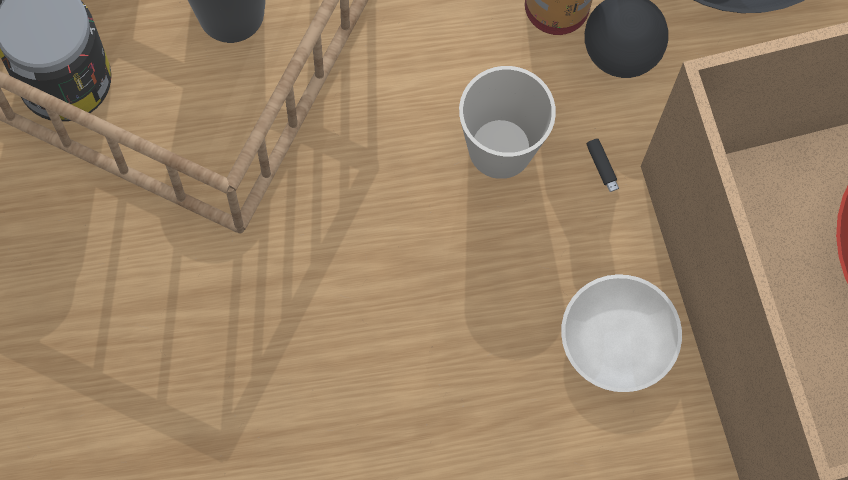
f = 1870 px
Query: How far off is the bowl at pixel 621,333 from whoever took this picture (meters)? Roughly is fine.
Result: ~1.5 metres
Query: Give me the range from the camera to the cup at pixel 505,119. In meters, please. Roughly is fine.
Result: ~1.5 metres
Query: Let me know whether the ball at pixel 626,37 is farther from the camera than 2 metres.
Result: No
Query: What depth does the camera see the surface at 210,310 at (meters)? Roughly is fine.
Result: ~1.5 metres
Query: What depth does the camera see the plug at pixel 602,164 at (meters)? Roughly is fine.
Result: ~1.5 metres
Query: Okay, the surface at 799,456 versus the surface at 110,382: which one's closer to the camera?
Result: The surface at 799,456
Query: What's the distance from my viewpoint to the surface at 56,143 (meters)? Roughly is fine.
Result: ~1.5 metres
